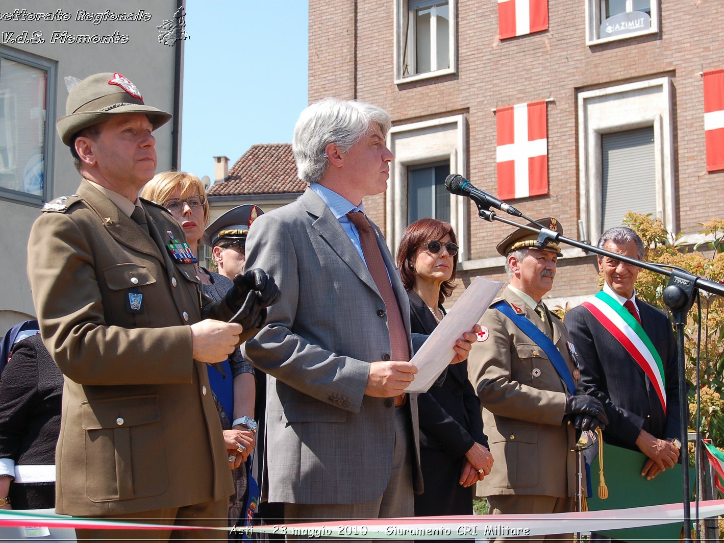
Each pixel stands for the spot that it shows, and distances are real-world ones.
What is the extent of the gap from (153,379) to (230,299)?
1.44 ft

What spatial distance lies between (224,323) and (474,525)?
49.8 inches

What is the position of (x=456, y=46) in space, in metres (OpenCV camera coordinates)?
(1.97, -4.70, 19.93)

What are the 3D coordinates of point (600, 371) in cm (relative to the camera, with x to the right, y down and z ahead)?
(157, 66, 627)

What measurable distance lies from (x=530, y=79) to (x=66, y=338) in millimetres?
16954

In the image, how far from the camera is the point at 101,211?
318 cm

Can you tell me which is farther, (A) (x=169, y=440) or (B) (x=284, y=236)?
(B) (x=284, y=236)

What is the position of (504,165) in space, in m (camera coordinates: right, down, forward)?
(2.81, -2.08, 18.75)

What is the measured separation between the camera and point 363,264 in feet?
12.6

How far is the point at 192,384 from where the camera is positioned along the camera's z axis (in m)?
3.13

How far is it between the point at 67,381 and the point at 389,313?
1375 mm

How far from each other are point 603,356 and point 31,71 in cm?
966

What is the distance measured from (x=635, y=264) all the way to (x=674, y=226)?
44.2ft

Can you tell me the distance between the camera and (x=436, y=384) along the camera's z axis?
4603 mm

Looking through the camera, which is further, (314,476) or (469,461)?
(469,461)

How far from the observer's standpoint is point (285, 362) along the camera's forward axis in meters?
3.52

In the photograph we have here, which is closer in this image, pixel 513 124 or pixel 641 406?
pixel 641 406

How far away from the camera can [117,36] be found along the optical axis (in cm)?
1413

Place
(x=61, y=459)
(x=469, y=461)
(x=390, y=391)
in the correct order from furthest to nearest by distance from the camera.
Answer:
1. (x=469, y=461)
2. (x=390, y=391)
3. (x=61, y=459)

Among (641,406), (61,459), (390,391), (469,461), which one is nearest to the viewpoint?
(61,459)

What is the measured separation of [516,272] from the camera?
6123 mm

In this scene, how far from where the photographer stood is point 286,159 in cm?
3860

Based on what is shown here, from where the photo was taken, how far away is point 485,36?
770 inches
